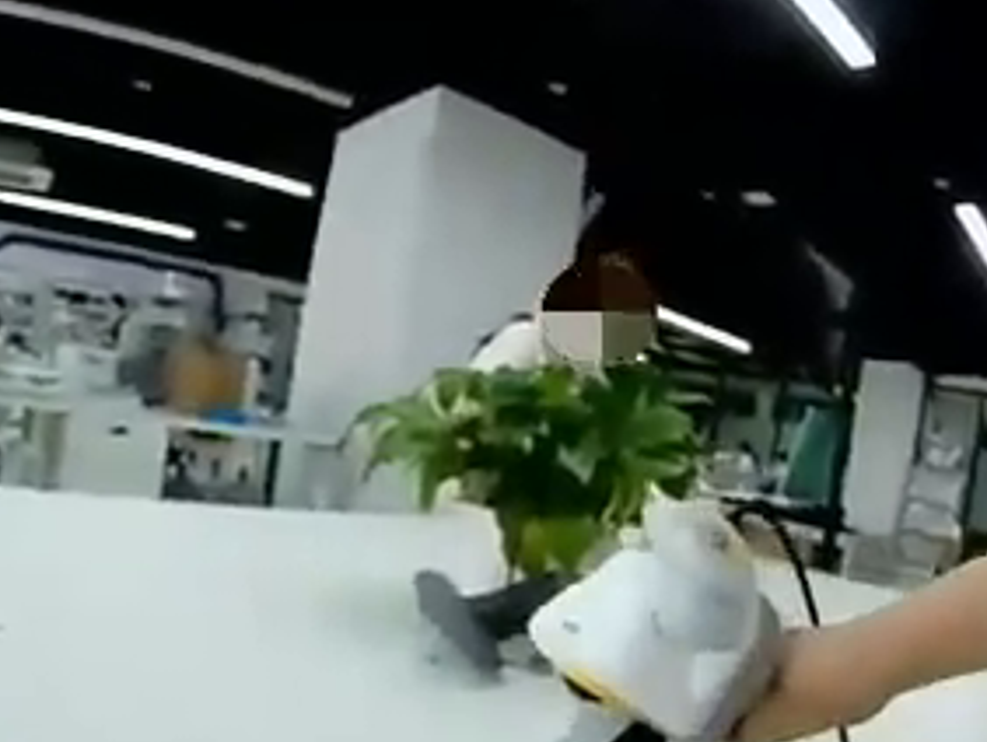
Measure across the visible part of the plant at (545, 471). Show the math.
Physical size ≈ 28.6 cm
Endpoints: (416, 476), (693, 466)
Apparent size = √((693 − 416)² + (476 − 466)²) = 277 px
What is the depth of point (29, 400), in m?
2.598
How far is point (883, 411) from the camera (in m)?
4.549
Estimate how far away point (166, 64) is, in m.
3.379
